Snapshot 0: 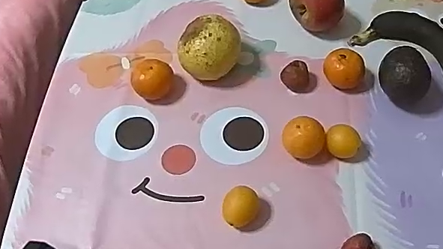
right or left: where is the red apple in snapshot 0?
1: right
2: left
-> 1
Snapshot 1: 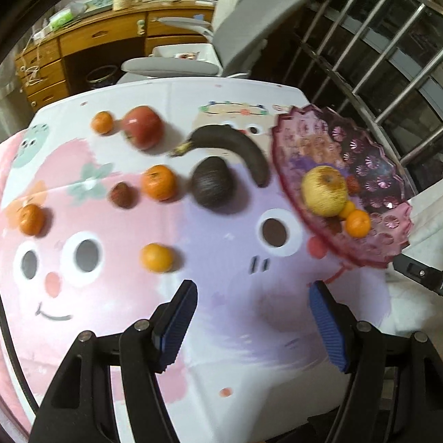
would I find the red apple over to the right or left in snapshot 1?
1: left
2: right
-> 1
